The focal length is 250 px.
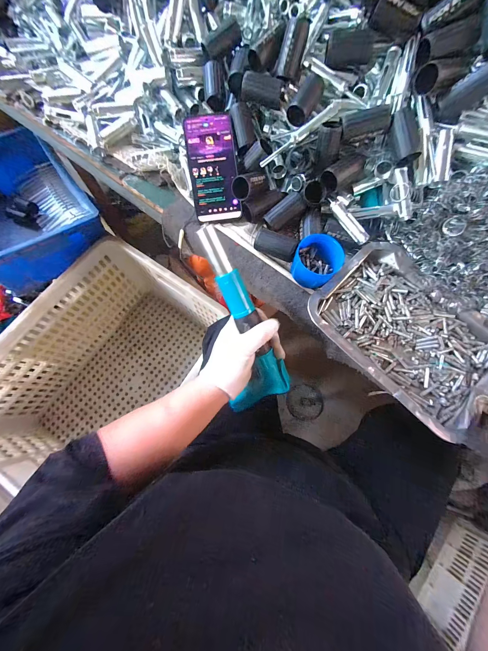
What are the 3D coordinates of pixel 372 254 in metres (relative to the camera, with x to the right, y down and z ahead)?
(0.202, -0.112, 0.393)

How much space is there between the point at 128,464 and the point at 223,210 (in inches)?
15.01

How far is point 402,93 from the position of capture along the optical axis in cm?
36.4

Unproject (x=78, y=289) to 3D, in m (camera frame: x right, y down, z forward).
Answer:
(-0.479, -0.104, 0.719)

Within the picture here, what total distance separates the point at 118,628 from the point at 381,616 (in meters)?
0.274

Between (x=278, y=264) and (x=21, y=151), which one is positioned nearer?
(x=278, y=264)

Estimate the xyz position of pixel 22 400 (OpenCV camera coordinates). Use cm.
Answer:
(-70.4, 23.8, 78.8)

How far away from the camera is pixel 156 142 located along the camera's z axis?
45.1 centimetres

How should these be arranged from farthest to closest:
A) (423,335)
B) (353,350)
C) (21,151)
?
1. (21,151)
2. (423,335)
3. (353,350)

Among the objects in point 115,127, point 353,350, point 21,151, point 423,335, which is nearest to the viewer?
point 353,350

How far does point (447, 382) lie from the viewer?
1.103 ft

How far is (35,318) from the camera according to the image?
65.6 cm

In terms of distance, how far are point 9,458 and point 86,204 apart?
0.720 metres

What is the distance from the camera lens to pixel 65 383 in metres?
0.915

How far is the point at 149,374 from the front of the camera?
3.079 feet

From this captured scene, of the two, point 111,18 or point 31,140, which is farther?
point 31,140

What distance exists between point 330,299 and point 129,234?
0.775 metres

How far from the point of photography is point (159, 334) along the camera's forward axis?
0.991 meters

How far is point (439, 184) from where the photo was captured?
1.215 feet

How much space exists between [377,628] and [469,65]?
27.78 inches

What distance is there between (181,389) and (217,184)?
12.92 inches

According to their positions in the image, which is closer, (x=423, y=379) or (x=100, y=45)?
(x=423, y=379)

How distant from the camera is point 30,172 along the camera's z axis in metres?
0.790
